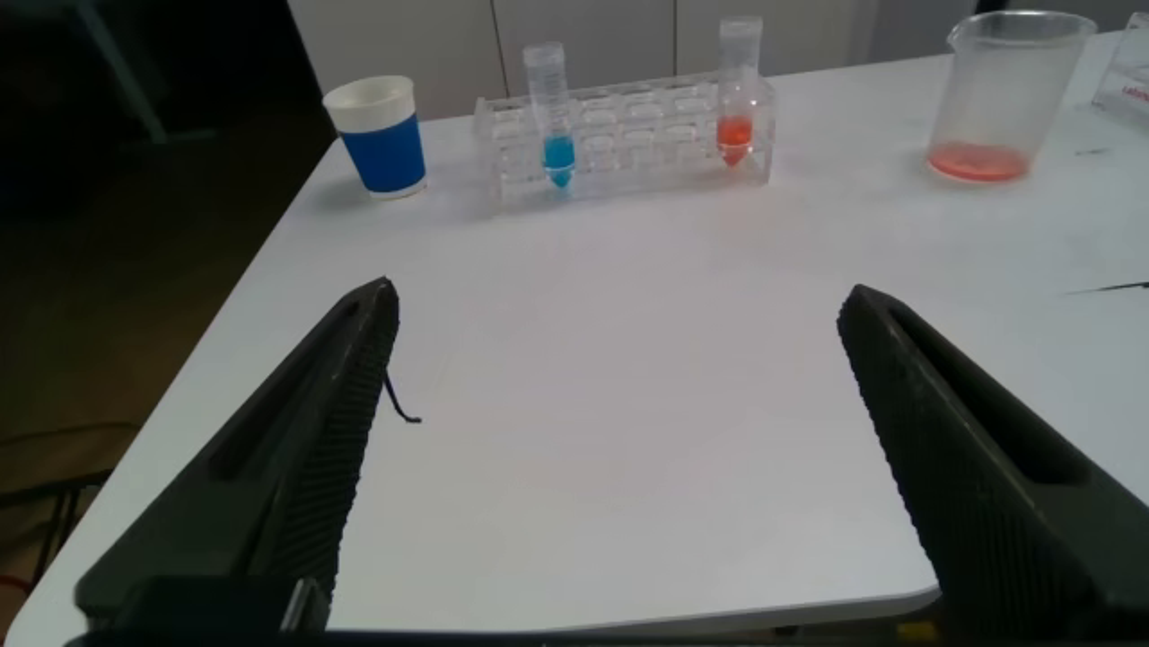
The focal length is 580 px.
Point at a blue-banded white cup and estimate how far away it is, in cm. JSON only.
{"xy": [368, 105], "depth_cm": 47.3}
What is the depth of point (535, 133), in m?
0.469
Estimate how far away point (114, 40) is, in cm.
281.9
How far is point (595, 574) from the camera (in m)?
0.252
